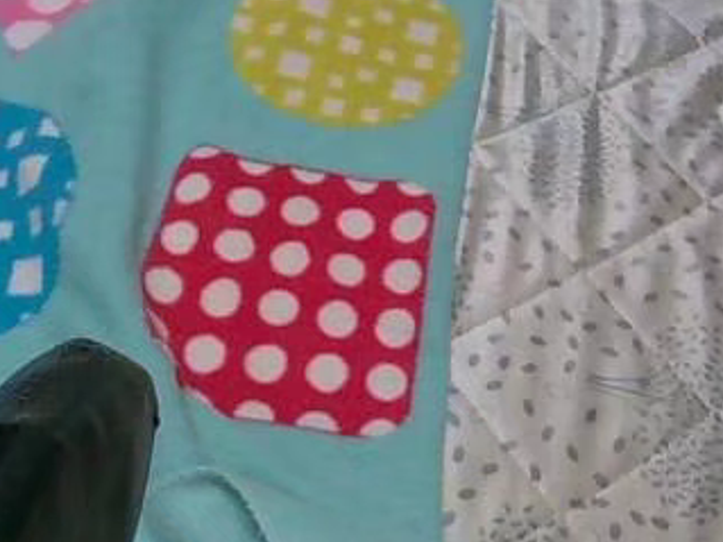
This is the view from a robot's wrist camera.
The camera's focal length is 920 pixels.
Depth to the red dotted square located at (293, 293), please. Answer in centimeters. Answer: It's 44.6 centimeters away.
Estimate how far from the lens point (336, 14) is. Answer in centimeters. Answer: Estimated at 55.9 centimeters.
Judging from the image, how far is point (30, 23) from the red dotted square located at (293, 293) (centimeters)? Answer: The distance is about 22.3 centimeters.
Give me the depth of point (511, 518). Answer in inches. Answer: Looks like 15.9 inches.
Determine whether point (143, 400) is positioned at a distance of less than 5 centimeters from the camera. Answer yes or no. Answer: no
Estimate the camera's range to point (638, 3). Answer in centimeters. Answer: 61.2 centimeters, roughly.
